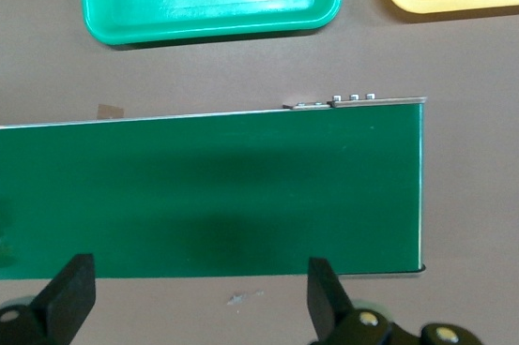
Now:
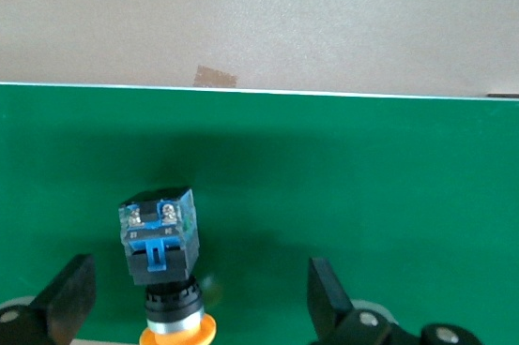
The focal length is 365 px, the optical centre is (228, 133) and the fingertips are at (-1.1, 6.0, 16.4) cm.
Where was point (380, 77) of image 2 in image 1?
[215, 100]
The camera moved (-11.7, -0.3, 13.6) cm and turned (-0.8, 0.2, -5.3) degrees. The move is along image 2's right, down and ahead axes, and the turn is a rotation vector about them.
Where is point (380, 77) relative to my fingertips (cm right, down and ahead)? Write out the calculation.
In image 1: (215, 100)
Lens distortion: small
Corrected for the turn = (215, 100) rotated by (0.8, -0.2, 5.3) degrees = (217, 94)
Disparity in x = 217 − 380 = -163 px
Pixels from centre = 217 − 228 = -11 px
Depth = (focal length × move right − pixels from centre × move ahead) / disparity = (365 × (-11.7) − (-11) × 13.6) / (-163) = (-4270.5 − (-149.6)) / (-163) = -4120.9 / (-163) = 25.3 cm
Right of the camera = (x − centre x) × depth / focal length = (380 − 228) × 25.3 / 365 = 10.5 cm
Down from the camera = (y − centre y) × depth / focal length = (77 − 133) × 25.3 / 365 = -3.9 cm
Offset = (right, down, depth) − fingertips = (10.5, -3.9, 25.3) − (-1.1, 6.0, 16.4) = (11.6, -9.9, 8.9) cm
Between the fingers? no
